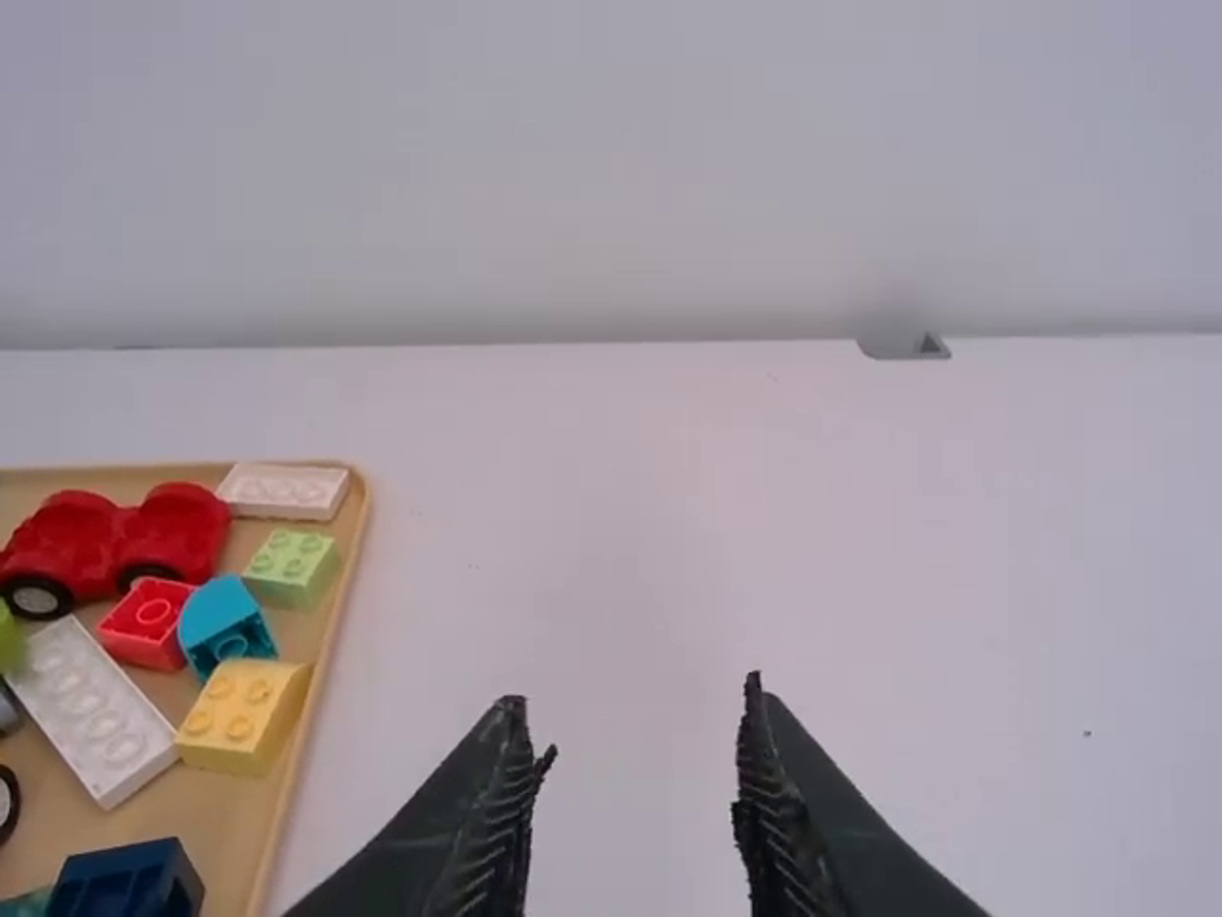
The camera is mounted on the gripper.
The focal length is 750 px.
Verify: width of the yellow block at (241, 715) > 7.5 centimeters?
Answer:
No
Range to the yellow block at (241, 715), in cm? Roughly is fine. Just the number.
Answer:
28
